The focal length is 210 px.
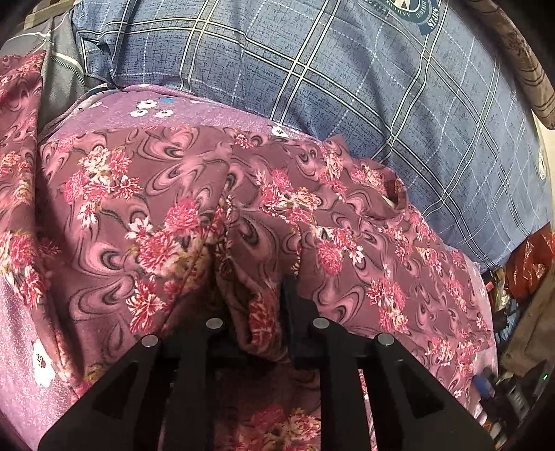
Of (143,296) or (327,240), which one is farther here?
(327,240)

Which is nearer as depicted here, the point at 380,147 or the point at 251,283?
the point at 251,283

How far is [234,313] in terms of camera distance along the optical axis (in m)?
0.089

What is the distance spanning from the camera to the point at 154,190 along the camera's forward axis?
0.119 metres

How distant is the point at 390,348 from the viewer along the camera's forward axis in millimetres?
60

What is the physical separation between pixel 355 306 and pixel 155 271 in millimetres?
128

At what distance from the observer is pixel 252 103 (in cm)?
23.7

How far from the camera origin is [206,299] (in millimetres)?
99

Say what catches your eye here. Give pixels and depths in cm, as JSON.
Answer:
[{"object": "blue plaid cloth", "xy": [347, 86], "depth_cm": 20.2}]

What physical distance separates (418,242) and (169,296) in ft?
0.904

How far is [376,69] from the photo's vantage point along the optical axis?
18.1cm

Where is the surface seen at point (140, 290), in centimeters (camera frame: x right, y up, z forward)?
(-6.0, -3.0, 8.4)

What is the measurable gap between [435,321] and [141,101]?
1.294 ft

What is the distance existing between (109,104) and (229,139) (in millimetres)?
177

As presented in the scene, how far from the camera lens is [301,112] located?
0.232 m

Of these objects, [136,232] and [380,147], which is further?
[380,147]

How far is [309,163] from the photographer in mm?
191

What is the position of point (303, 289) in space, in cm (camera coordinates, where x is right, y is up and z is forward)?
(2.2, -3.9, 12.8)
